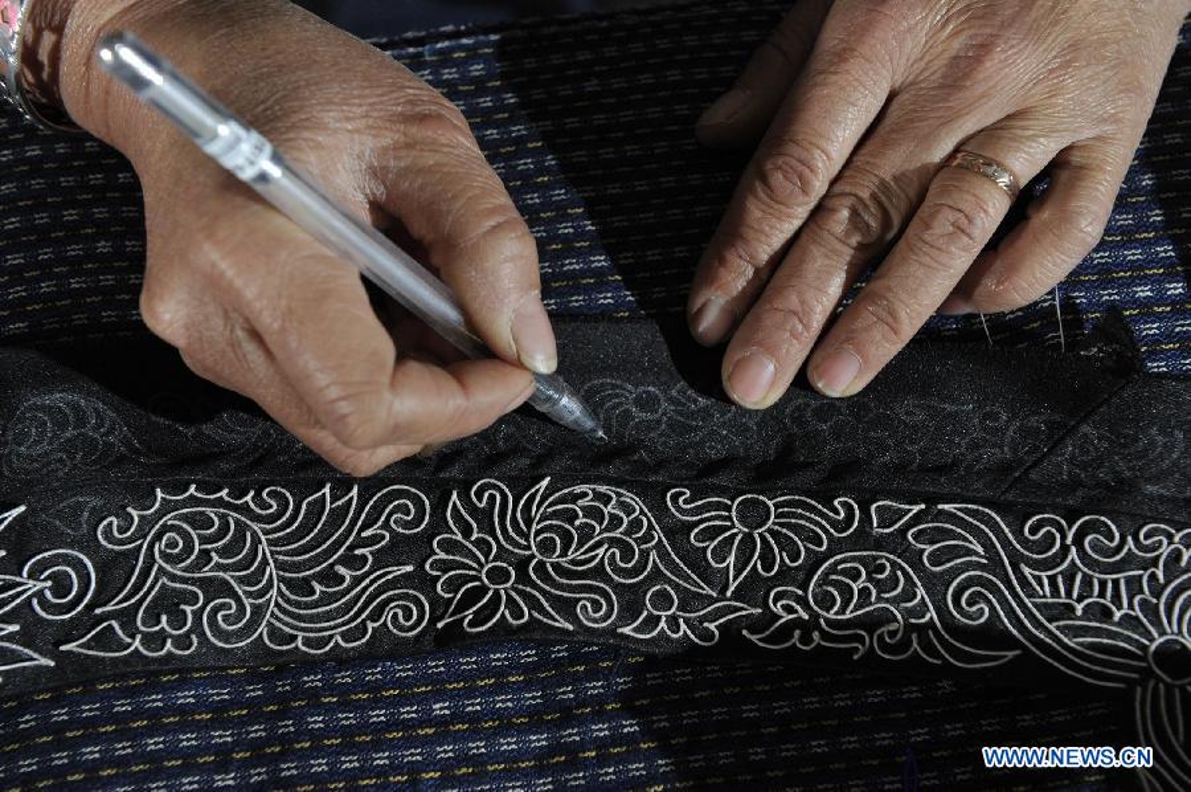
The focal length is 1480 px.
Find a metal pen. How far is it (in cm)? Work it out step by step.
Location: (316, 211)
Endpoints: (102, 40), (602, 437)
Span in pixels = √((602 - 102)² + (437 - 40)²) = 638 px
True span ≈ 13.8 cm
Depth = focal length · true span / span in pixels = 1480 · 13.8 / 638 = 32.0 cm
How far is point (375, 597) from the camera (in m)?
0.375
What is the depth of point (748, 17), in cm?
45.4
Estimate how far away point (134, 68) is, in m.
0.282
